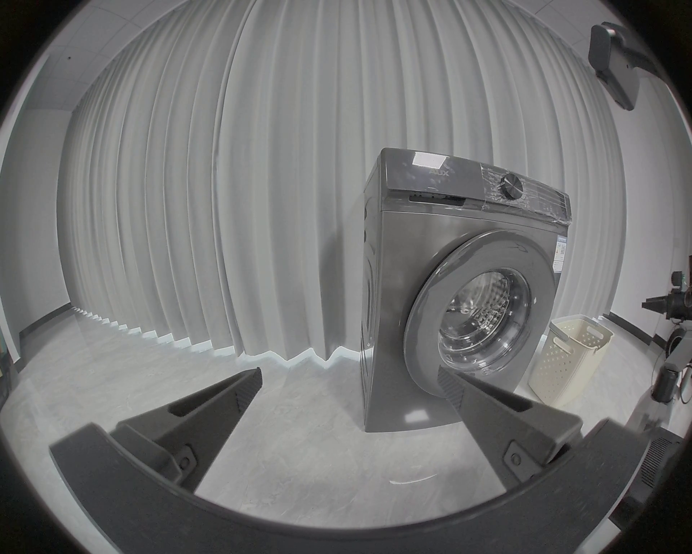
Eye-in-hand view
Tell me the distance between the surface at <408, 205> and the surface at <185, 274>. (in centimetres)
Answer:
About 110.5 centimeters.
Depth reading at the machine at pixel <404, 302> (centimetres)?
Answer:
About 39.0 centimeters.
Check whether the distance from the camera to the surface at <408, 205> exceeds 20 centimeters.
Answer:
Yes.
